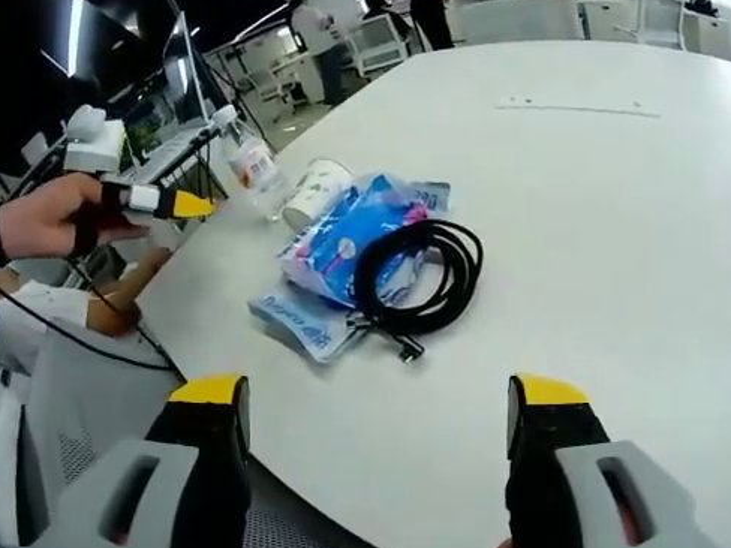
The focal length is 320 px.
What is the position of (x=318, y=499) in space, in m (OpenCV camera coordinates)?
(-0.032, 0.157, 0.176)

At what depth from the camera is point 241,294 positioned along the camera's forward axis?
0.362 meters

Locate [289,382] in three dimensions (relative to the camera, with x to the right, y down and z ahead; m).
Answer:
(-0.064, 0.093, 0.254)

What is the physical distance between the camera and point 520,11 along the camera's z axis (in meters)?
0.725

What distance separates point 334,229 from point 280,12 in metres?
5.594

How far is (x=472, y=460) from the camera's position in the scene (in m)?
0.163

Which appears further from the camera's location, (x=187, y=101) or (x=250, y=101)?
(x=250, y=101)

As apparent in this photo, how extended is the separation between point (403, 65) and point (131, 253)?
66.26 inches

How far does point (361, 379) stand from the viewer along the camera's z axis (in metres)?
0.233

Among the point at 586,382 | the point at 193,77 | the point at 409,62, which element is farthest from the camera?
the point at 409,62

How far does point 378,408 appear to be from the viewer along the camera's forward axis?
0.696ft

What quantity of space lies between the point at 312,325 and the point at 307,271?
0.047 meters

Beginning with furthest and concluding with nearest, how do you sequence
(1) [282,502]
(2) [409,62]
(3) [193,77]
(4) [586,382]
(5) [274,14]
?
(5) [274,14]
(2) [409,62]
(3) [193,77]
(1) [282,502]
(4) [586,382]

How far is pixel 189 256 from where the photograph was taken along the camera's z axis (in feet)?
1.617

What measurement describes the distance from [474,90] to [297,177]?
395 mm

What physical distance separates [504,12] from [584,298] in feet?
3.768

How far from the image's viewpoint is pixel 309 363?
260 mm

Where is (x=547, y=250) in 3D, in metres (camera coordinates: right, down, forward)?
(0.156, -0.016, 0.240)

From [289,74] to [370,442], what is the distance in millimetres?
4787

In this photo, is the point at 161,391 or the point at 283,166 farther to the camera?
the point at 283,166

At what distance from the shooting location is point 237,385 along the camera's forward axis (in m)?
0.099

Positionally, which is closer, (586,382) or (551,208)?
(586,382)

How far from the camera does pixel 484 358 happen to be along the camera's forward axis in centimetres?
20.6
